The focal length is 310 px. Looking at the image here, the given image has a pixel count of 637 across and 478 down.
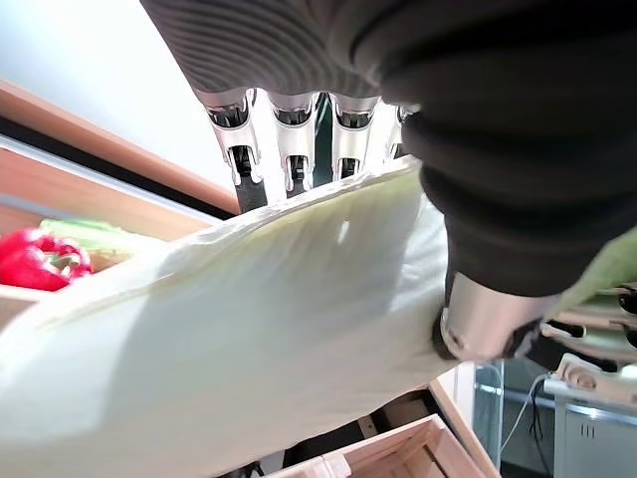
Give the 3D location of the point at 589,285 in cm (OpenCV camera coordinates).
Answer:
(11.8, 1.2, 14.0)

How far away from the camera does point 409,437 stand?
71.0cm

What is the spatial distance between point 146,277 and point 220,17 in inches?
3.18

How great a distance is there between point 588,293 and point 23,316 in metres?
0.240

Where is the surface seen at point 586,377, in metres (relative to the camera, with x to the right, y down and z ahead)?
(0.106, 0.048, 0.128)

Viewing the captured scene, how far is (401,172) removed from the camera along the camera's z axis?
119 mm

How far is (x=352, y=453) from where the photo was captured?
578 mm

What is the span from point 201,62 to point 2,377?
4.40 inches

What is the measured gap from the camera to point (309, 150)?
0.506 ft

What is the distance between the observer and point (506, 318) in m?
0.074

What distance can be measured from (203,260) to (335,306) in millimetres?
47

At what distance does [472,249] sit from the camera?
0.211ft

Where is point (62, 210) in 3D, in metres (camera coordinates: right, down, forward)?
(-0.408, -0.075, 0.485)

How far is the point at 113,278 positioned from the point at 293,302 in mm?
63

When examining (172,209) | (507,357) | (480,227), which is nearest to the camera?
(480,227)

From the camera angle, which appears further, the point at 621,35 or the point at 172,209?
the point at 172,209

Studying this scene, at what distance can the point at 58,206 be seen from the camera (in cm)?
48.1

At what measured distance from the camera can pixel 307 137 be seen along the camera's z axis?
0.472 feet

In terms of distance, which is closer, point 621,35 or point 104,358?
point 621,35

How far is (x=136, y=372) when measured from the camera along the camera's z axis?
99 millimetres

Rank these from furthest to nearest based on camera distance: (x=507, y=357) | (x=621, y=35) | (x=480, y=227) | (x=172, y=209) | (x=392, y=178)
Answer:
1. (x=172, y=209)
2. (x=392, y=178)
3. (x=507, y=357)
4. (x=480, y=227)
5. (x=621, y=35)

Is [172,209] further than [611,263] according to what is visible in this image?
Yes
